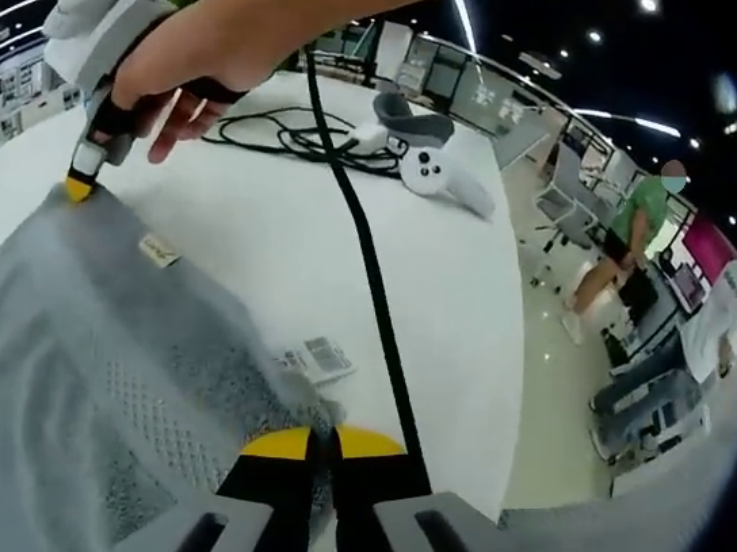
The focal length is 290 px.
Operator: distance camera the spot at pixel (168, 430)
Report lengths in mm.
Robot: 86mm.
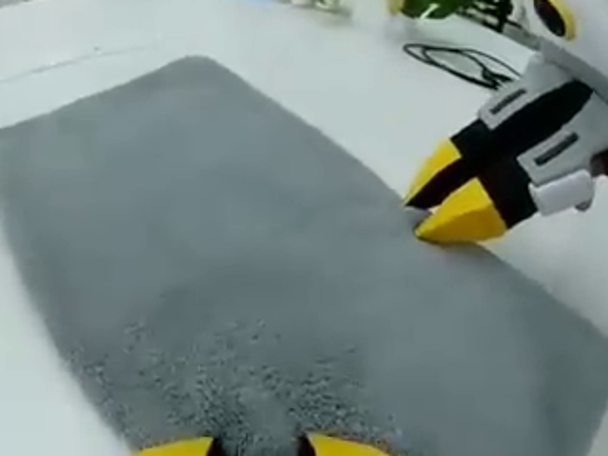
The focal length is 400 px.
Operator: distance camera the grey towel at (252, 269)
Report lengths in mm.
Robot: 169mm.
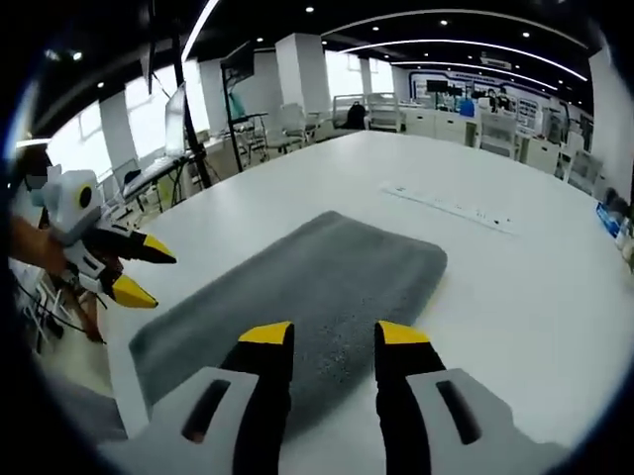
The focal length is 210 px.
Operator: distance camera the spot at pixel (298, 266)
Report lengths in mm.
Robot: 258mm.
